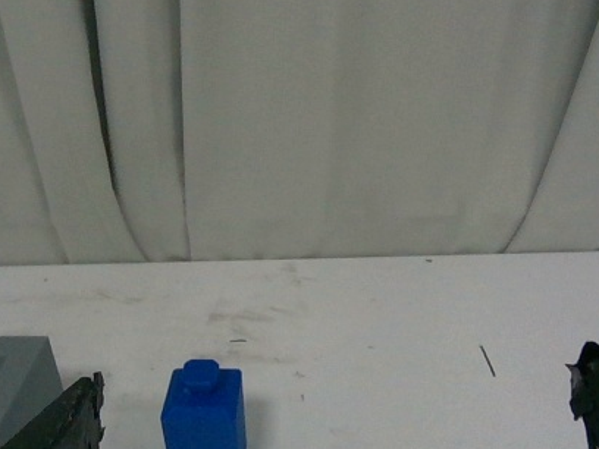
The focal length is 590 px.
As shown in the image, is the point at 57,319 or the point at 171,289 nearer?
the point at 57,319

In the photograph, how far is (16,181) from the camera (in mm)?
553

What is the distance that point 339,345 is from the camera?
50.7 cm

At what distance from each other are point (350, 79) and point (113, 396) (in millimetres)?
328

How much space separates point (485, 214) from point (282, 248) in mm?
209

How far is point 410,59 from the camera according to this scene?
0.50 metres

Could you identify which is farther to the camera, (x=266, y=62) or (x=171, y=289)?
(x=171, y=289)

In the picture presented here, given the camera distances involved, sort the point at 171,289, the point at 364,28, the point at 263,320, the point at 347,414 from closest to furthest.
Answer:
the point at 347,414 → the point at 364,28 → the point at 263,320 → the point at 171,289

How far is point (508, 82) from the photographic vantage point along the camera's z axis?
1.713 ft

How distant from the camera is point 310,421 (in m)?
0.43

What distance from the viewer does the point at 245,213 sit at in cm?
58.7

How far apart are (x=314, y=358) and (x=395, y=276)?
15.1 centimetres

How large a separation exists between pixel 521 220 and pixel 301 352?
0.907 feet

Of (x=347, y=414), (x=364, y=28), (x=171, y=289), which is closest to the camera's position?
(x=347, y=414)

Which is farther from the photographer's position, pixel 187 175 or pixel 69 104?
pixel 187 175

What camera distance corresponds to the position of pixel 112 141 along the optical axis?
0.53 meters

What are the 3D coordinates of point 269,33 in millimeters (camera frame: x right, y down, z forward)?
(-25, -157, 485)

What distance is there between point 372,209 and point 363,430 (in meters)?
0.24

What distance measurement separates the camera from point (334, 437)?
0.42 meters

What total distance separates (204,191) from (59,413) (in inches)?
19.39

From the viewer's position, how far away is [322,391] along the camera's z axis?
458mm

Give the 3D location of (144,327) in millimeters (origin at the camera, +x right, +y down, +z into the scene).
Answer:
(-142, 95, 526)

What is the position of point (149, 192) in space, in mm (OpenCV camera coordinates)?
(-147, -31, 565)
